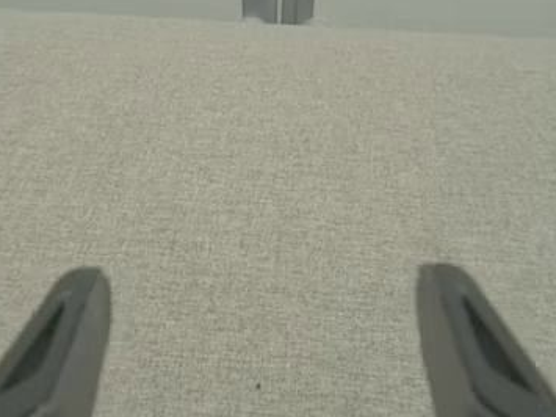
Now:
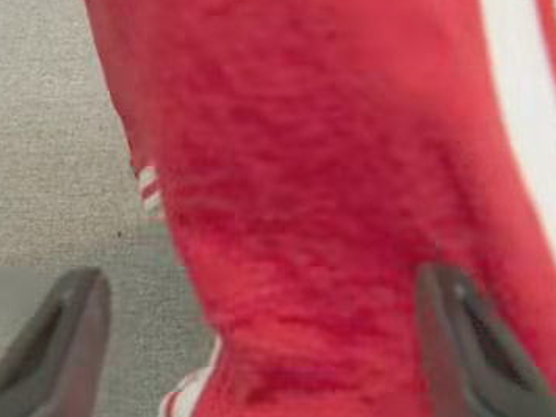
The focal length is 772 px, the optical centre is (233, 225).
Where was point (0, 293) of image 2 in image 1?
out of view
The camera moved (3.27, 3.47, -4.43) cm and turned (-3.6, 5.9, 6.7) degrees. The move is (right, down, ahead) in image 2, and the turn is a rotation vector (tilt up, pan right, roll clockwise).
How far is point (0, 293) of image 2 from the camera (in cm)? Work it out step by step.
In image 1: out of view, so can't triangulate
Depth ~ 28.5 cm
